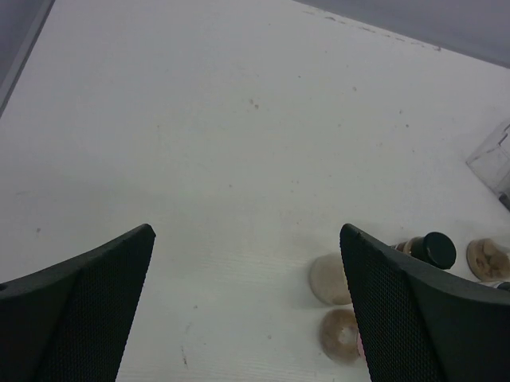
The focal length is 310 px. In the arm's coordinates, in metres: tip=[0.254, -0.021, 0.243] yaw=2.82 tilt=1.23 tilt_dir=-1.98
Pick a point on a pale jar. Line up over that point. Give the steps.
Pale jar: at (328, 278)
Where the gripper would land: (203, 287)
Gap right in the image: about 0.138 m
Gap up in the image: about 0.009 m
Image right, in the arm's axes = (cos(yaw), sin(yaw)) = (cos(2.82), sin(2.82)) = (-0.949, 0.316)
Image up, in the arm's axes = (-sin(yaw), cos(yaw)) = (-0.316, -0.949)
Move = gap right * image right + gap up * image up = 0.138 * (-0.949, 0.316) + 0.009 * (-0.316, -0.949) = (-0.134, 0.035) m
Target = tip + move = (0.254, -0.021) + (-0.134, 0.035) = (0.120, 0.014) m
Length of the move = sqrt((-0.134)^2 + 0.035^2) = 0.138 m
Lined up before the move (within 0.02 m)? 0.138 >= 0.02, so no
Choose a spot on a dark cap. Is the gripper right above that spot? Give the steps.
Dark cap: at (437, 249)
Where the gripper would land: (203, 287)
Gap right in the image: about 0.238 m
Gap up in the image: about 0.034 m
Image right, in the arm's axes = (cos(yaw), sin(yaw)) = (cos(2.82), sin(2.82)) = (-0.949, 0.316)
Image up, in the arm's axes = (-sin(yaw), cos(yaw)) = (-0.316, -0.949)
Move = gap right * image right + gap up * image up = 0.238 * (-0.949, 0.316) + 0.034 * (-0.316, -0.949) = (-0.237, 0.043) m
Target = tip + move = (0.254, -0.021) + (-0.237, 0.043) = (0.017, 0.022) m
Length of the move = sqrt((-0.237)^2 + 0.043^2) = 0.241 m
Lined up (within 0.02 m)? 0.241 >= 0.02, so no
